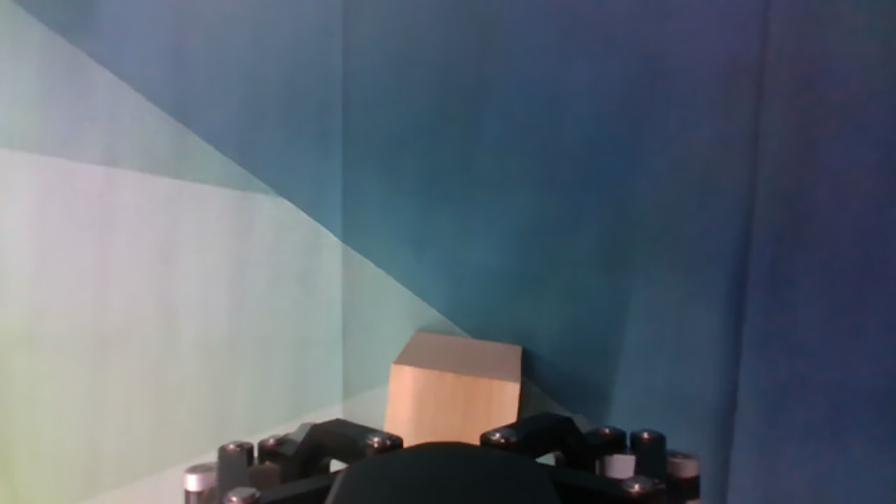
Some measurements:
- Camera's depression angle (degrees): 80
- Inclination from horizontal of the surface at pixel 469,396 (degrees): 0
